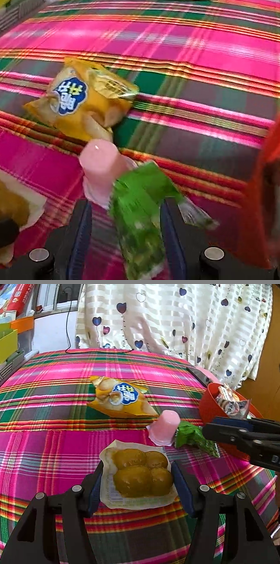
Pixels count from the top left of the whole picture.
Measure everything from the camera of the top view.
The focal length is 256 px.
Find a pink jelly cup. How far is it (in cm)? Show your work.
Position in the image: (103, 168)
Edges: (78, 156), (115, 181)
Size in the image = √((115 − 78)² + (181 − 156)²) = 45 px
Real size ≈ 3.0 cm
Depth = focal length × real size ÷ size in the image = 256 × 3.0 ÷ 45 = 17.1 cm
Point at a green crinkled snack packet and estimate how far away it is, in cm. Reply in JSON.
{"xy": [140, 226], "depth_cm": 13.8}
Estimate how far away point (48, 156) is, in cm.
23.5
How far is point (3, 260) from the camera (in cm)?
13.9
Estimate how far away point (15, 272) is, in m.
0.067
